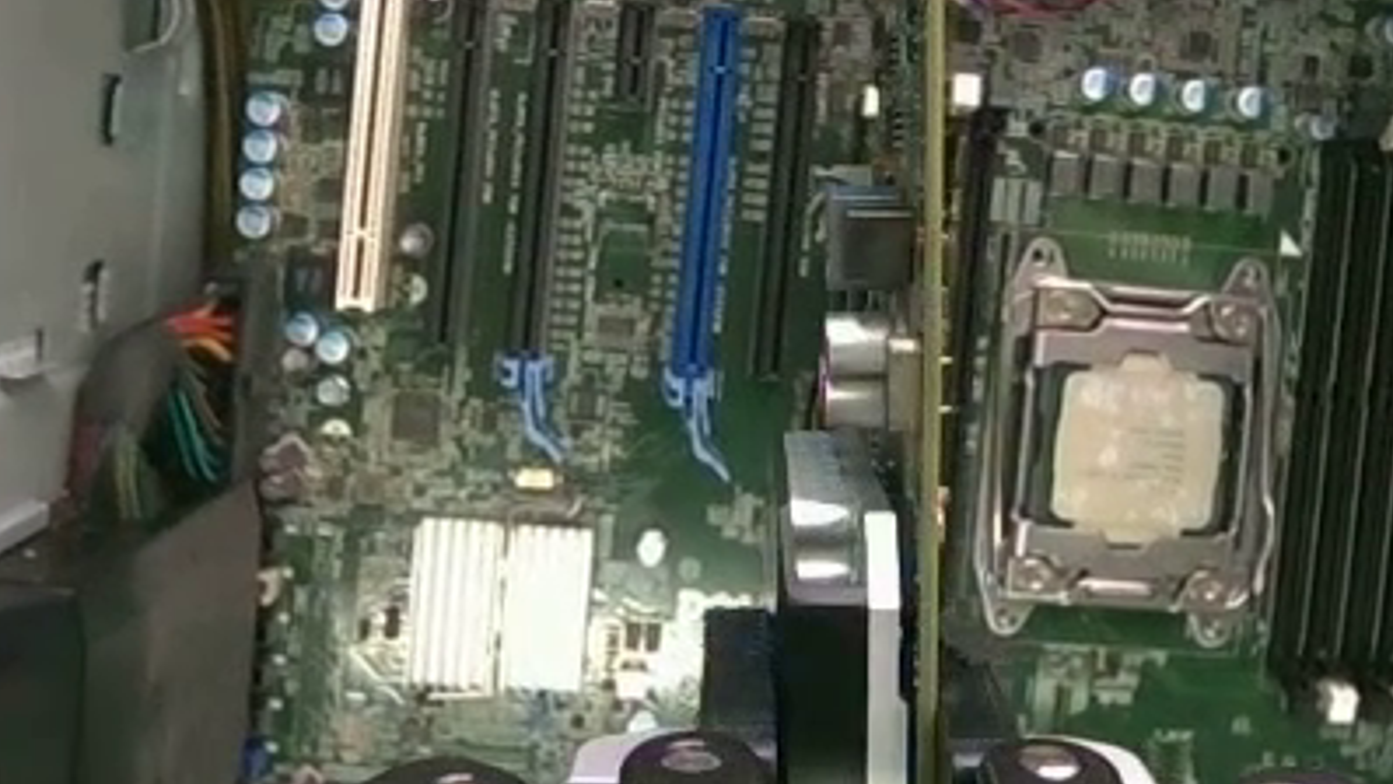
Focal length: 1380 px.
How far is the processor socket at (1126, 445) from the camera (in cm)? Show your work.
Actual size ≈ 8.2 cm
Edges: (1120, 608), (1132, 289)
Size in the image = √((1132 - 1120)² + (608 - 289)²) = 319 px
Distance = focal length × actual size / size in the image = 1380 × 8.2 / 319 = 35.5 cm
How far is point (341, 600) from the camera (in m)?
0.344
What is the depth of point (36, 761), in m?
0.225
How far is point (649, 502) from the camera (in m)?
0.349
